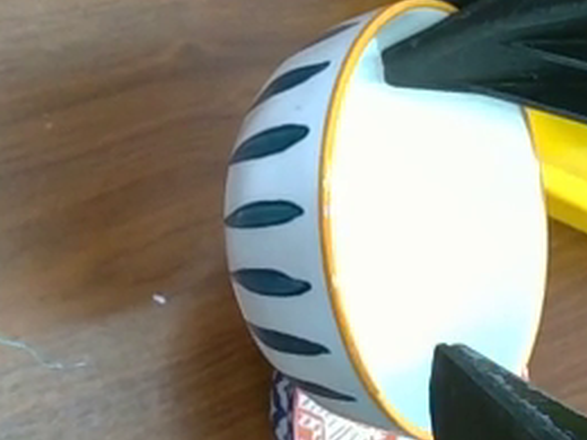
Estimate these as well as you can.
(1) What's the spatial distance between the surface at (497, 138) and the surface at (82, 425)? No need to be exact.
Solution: 177mm
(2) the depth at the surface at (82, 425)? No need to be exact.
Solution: 316mm
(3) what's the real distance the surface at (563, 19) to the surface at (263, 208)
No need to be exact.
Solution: 83mm
